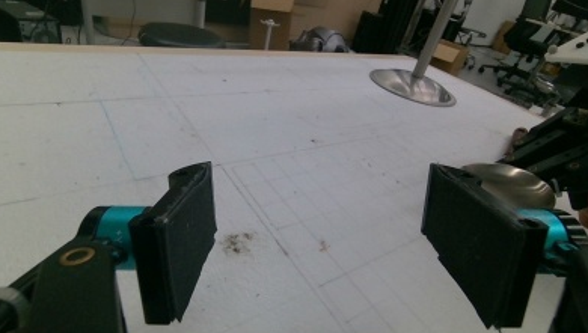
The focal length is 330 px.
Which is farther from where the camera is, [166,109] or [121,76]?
[121,76]

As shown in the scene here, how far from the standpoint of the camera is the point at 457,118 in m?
0.483

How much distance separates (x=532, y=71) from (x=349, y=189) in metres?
4.019

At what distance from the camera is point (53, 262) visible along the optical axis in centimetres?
6.0

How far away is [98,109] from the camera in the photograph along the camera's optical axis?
0.290 m

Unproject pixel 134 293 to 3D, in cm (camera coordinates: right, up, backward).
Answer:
(-7.9, -6.3, -16.0)

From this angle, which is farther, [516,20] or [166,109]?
[516,20]

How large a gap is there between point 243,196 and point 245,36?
100.63 inches

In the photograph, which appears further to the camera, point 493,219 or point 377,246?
point 377,246

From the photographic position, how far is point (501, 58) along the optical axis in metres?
3.688

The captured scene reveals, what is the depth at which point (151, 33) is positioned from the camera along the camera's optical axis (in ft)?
3.826

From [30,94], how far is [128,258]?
302 millimetres

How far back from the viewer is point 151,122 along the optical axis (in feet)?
0.955

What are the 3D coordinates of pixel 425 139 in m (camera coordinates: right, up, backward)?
(0.157, 0.032, -0.392)

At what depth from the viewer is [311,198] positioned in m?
0.252

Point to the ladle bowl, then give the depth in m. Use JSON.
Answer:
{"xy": [508, 186], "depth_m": 0.222}

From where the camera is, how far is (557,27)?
123.21 inches
